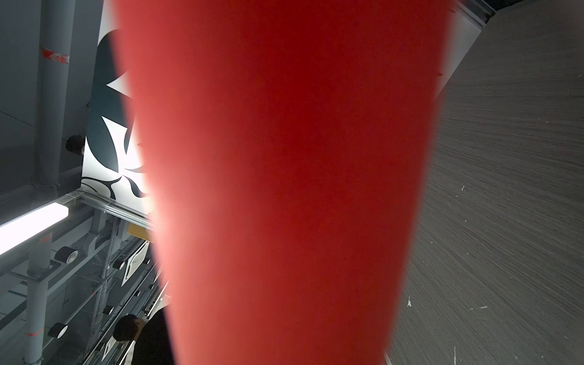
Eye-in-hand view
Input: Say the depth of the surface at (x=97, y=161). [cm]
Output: around 69.5 cm
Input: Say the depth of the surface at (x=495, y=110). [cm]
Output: around 41.4 cm
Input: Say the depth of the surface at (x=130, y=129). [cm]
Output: around 65.9 cm
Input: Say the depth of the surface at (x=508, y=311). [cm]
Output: around 29.2 cm
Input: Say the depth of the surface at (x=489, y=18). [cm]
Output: around 53.1 cm
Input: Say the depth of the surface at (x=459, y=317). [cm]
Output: around 34.2 cm
